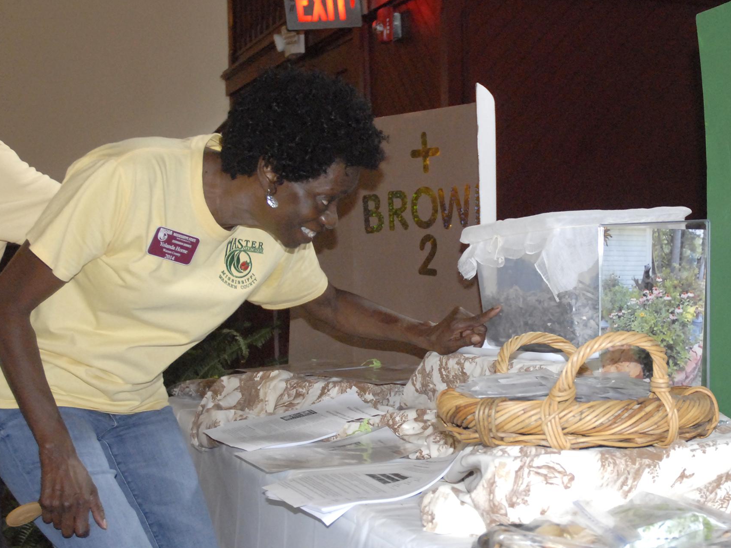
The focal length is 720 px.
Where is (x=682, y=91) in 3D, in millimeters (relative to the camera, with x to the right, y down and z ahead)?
(1380, -794, 3144)

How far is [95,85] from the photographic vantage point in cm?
490

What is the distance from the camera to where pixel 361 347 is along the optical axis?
239 cm

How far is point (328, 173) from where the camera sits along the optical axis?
1183mm

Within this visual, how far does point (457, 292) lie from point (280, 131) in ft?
3.72

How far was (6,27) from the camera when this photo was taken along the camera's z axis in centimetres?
471

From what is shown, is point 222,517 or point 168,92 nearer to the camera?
point 222,517

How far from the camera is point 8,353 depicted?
3.46 ft

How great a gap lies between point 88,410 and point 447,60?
209 centimetres

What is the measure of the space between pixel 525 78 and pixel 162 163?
6.85ft

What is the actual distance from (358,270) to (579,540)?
1.76 meters

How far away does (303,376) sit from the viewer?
1671 mm

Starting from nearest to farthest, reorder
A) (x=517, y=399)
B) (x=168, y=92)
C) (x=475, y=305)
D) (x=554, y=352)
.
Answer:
1. (x=517, y=399)
2. (x=554, y=352)
3. (x=475, y=305)
4. (x=168, y=92)

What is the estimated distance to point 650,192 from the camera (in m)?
3.12

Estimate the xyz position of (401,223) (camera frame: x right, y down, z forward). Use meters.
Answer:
(0.11, -0.16, 2.28)

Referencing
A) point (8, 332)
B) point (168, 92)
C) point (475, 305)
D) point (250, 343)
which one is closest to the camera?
point (8, 332)

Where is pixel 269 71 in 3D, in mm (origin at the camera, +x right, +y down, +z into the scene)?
(-171, -360, 1288)

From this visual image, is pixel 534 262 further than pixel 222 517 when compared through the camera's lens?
No

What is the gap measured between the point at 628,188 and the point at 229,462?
2.33 metres

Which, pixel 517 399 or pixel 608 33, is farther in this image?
pixel 608 33

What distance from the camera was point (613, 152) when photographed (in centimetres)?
303

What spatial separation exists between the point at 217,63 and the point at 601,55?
295cm

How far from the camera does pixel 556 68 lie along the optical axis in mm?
2949
